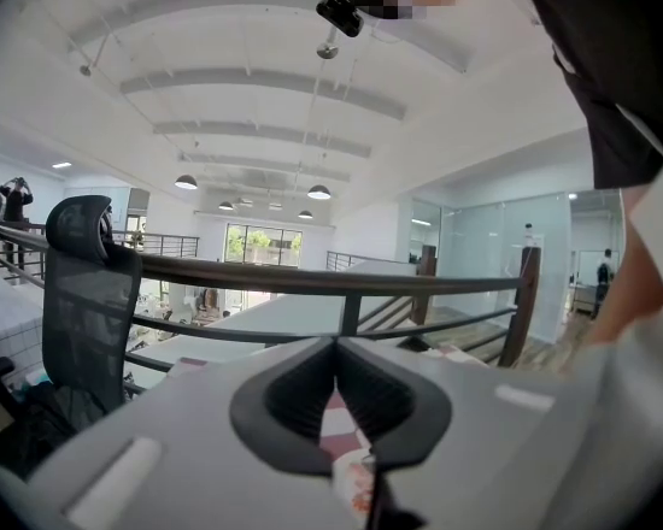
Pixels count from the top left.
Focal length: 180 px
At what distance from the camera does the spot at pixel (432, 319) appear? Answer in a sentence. That's 3.23 metres.
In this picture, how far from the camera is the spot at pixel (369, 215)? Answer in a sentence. It's about 4.26 metres away.
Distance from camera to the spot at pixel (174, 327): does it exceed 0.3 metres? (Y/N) Y
